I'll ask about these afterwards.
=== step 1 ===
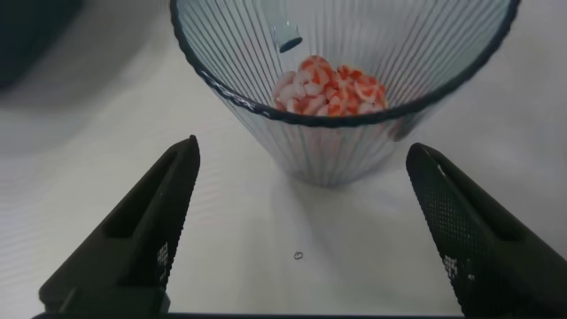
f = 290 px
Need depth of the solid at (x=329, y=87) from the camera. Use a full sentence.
The range from the camera to the solid at (x=329, y=87) is 16.1cm.
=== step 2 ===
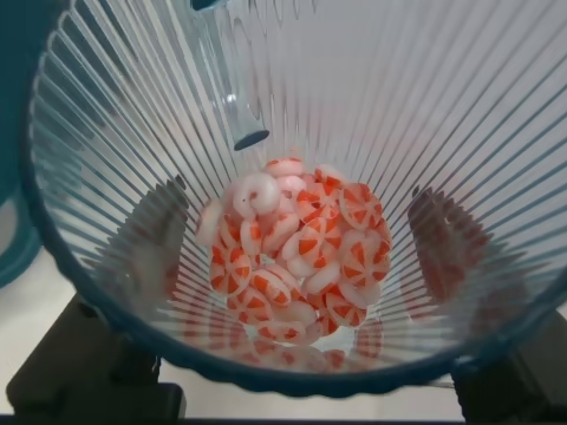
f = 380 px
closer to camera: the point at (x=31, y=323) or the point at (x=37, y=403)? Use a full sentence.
The point at (x=31, y=323) and the point at (x=37, y=403) differ in depth, and the closer of them is the point at (x=37, y=403).
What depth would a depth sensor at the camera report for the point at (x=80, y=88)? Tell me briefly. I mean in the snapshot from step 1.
The point at (x=80, y=88) appears at a camera distance of 20.7cm.
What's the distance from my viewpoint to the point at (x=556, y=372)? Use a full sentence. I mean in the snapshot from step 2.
In camera coordinates, the point at (x=556, y=372) has a depth of 7.0cm.
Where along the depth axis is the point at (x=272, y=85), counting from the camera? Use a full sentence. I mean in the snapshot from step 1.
Judging by eye, the point at (x=272, y=85) is 16.8cm from the camera.
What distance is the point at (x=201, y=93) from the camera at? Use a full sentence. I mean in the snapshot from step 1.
The range from the camera to the point at (x=201, y=93) is 19.4cm.
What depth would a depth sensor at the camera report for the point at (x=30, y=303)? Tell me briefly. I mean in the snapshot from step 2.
The depth at the point at (x=30, y=303) is 20.3cm.
